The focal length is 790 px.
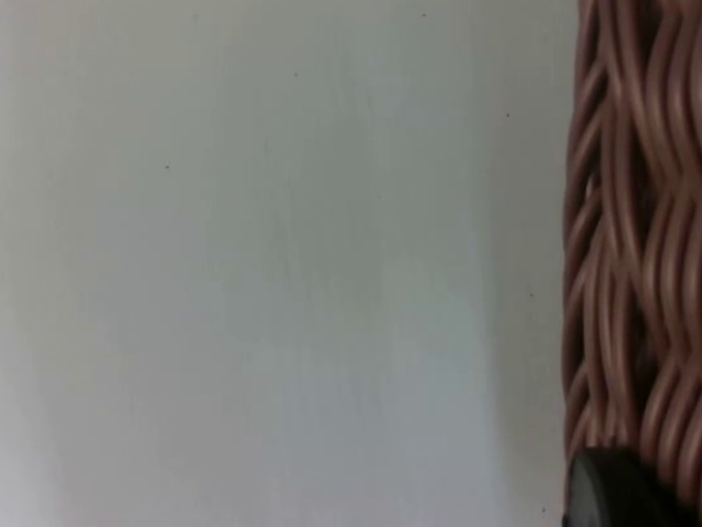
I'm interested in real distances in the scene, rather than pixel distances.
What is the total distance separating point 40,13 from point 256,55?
5.8 cm

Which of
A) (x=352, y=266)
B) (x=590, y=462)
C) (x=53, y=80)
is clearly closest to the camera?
(x=590, y=462)

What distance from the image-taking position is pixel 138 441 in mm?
224

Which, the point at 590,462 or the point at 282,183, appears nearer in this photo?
the point at 590,462

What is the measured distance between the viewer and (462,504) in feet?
0.851

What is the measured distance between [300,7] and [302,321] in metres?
0.093

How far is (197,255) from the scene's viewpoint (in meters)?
0.227

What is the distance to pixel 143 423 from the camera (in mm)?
224

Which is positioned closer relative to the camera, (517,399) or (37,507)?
(37,507)

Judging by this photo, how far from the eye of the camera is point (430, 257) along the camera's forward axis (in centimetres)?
25.2

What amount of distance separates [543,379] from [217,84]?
0.471 feet

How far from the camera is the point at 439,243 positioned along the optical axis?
253mm

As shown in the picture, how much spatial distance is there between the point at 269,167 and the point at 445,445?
0.106 meters

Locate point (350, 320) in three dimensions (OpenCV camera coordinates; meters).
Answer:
(0.000, 0.018, 0.244)

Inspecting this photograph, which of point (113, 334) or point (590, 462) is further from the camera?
point (113, 334)

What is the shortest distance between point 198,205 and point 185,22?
0.051 m

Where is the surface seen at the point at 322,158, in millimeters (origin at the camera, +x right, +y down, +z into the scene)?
(-9, -32, 239)

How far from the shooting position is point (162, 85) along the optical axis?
0.731 ft

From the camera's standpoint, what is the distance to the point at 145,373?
0.224 metres

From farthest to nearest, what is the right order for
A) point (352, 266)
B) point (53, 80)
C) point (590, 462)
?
point (352, 266), point (53, 80), point (590, 462)

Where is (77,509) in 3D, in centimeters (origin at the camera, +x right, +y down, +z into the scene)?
(-7.6, 6.9, 21.9)

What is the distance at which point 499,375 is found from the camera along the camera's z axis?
0.262m

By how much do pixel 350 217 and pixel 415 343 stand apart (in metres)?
0.046
